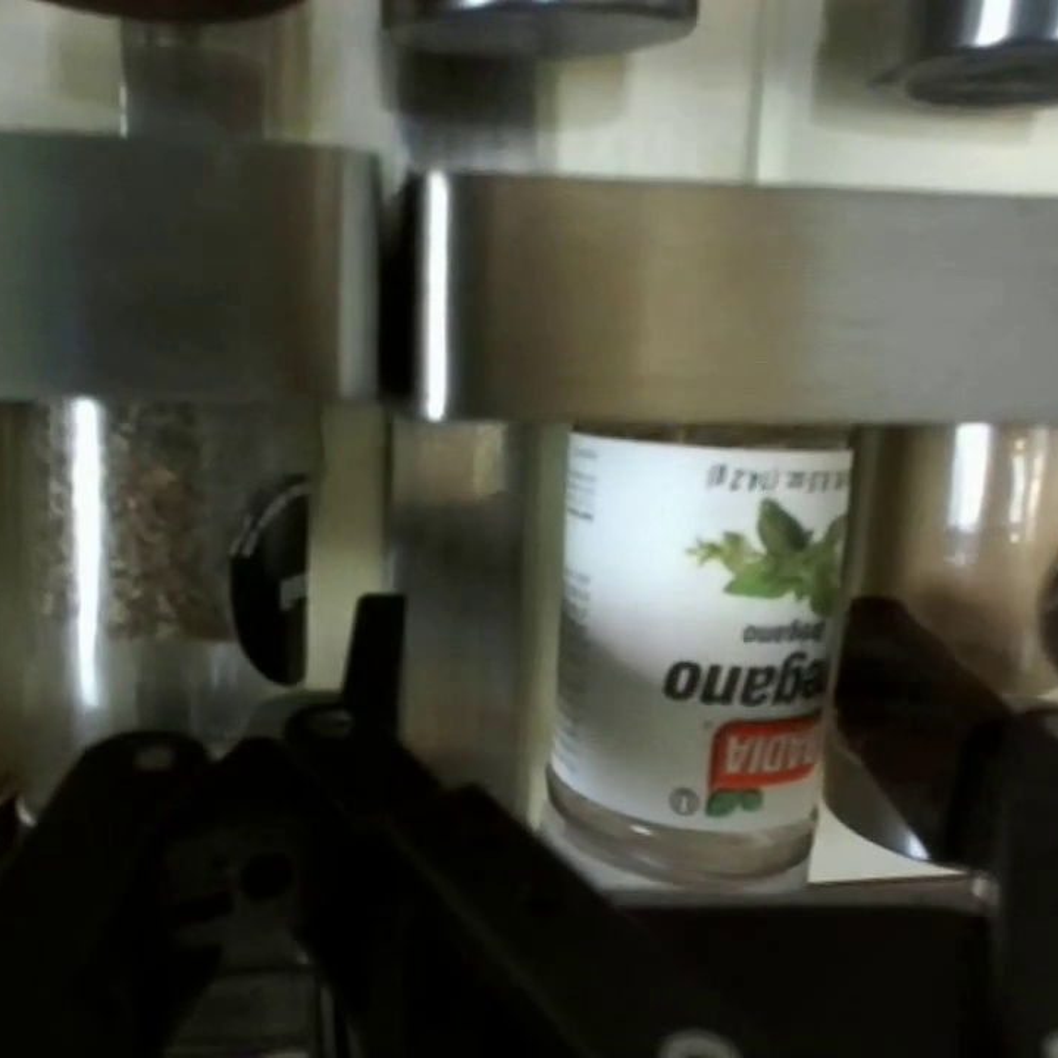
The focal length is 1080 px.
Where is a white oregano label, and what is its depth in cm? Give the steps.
Location: (704, 526)
Edges: (686, 827), (711, 449)
Size in pixels = √((711 - 686)² + (827 - 449)²) = 379 px
True size ≈ 5.7 cm
Distance = focal length · true size / size in pixels = 1080 · 5.7 / 379 = 16.2 cm
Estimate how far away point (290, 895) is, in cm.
11.8
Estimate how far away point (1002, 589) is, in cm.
16.9
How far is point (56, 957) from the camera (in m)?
0.086
